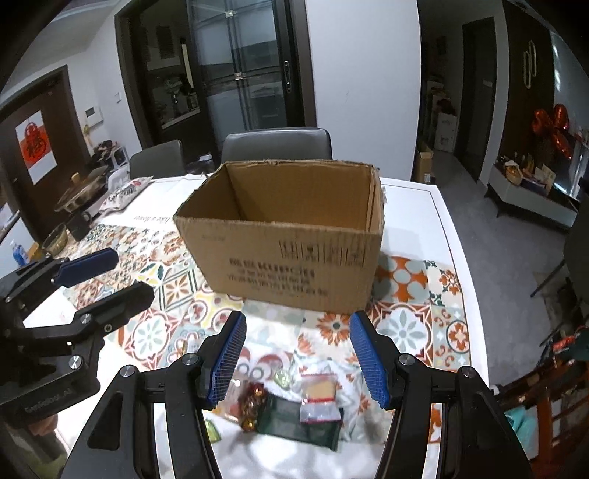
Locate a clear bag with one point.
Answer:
(318, 398)

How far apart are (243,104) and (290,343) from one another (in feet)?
5.027

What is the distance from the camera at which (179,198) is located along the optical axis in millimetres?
599

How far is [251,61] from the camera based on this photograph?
3.347 ft

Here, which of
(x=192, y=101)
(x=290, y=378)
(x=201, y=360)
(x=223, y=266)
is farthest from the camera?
(x=192, y=101)

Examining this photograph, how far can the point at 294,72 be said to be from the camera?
1.022 metres

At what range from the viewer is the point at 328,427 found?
0.185 metres

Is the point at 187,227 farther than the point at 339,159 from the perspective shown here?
No

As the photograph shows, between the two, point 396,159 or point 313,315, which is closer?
point 313,315

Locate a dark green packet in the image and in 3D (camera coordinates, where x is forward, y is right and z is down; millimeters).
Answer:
(298, 424), at (193, 1, 182)

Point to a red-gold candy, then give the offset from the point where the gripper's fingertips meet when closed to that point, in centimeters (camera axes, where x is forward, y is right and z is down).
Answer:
(254, 404), offset (7.9, -4.9, 12.9)

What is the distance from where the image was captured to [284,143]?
2.066 ft

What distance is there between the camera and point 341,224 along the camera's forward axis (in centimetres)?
35.8

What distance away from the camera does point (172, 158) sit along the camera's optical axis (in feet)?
2.606

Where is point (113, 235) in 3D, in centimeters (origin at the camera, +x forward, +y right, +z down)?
(51.7, -55.7, -5.6)

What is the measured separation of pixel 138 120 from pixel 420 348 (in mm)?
2259

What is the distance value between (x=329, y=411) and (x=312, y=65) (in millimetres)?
1377

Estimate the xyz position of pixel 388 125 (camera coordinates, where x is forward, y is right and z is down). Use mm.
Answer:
(1057, 511, -721)

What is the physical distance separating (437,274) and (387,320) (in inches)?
5.01

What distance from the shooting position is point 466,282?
0.982 feet
